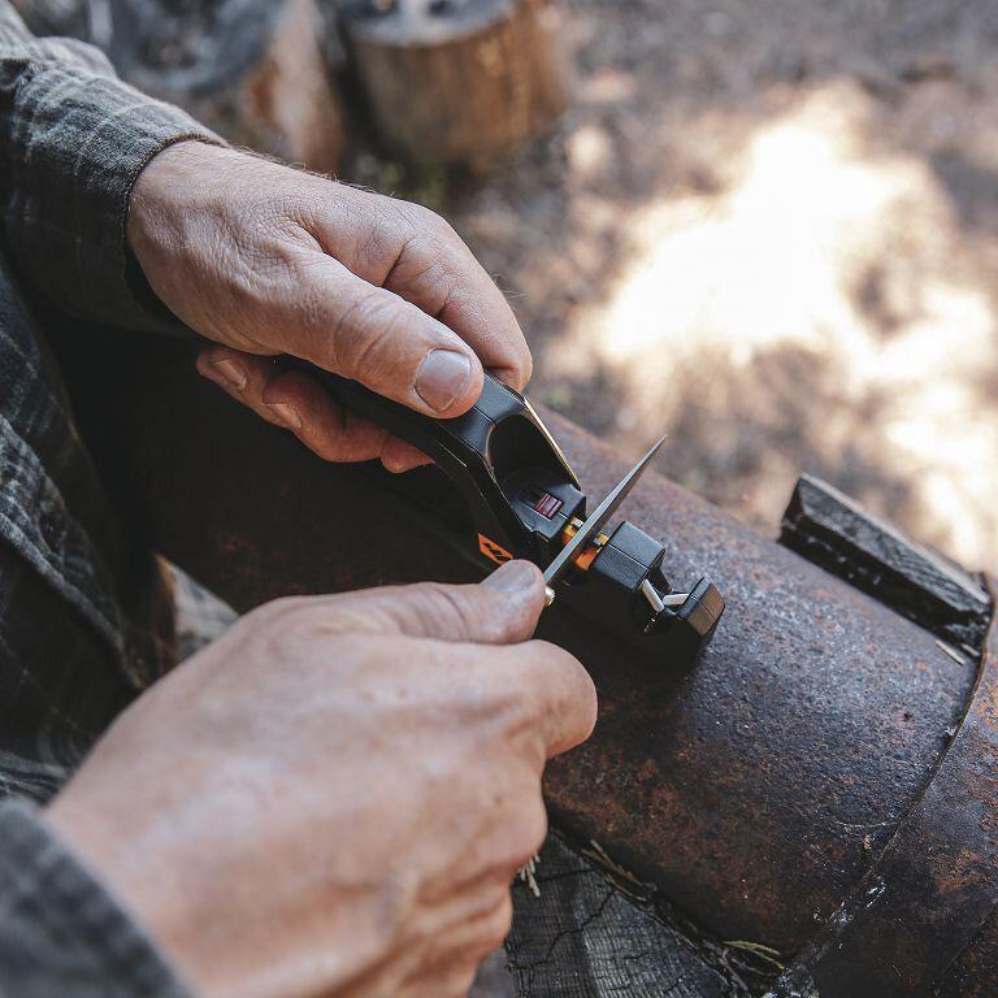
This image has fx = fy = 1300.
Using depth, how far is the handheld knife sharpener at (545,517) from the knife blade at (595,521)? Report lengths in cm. 1.8 centimetres
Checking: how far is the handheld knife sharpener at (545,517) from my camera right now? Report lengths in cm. 43.5 centimetres
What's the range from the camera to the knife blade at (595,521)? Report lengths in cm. 42.8 centimetres
